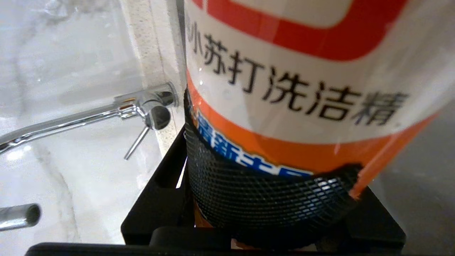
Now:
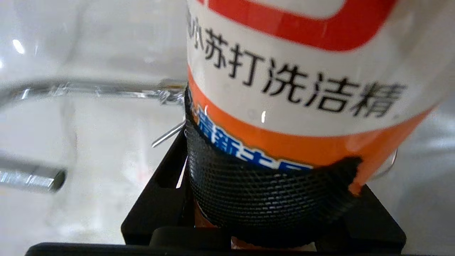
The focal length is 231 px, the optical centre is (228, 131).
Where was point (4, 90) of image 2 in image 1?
out of view
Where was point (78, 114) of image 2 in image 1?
[54, 156]
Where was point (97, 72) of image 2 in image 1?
[55, 112]
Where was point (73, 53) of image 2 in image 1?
[24, 103]
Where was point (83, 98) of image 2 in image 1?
[52, 140]
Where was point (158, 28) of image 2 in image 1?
[94, 54]
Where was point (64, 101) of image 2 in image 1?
[36, 149]
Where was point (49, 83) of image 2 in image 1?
[14, 137]
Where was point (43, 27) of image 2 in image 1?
out of view
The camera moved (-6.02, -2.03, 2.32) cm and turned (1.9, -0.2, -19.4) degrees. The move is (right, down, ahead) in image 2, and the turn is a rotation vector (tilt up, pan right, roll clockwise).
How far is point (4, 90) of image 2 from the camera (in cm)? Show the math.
Same point in image 1: out of view, so can't triangulate
Depth ~ 36.1 cm
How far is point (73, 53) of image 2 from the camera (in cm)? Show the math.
Same point in image 1: (24, 103)
Lens distortion: small
Corrected for the turn = (24, 103) rotated by (-1.9, 0.2, 19.4) degrees = (46, 45)
Parallax in x = 46 - 73 = -27 px
Pixels from centre = 46 - 228 = -182 px
Depth = (focal length * move right - pixels from centre * move ahead) / parallax = (231 * (-6.02) - (-182) * 2.32) / (-27) = (-1390.62 - (-422.24)) / (-27) = -968.38 / (-27) = 35.9 cm
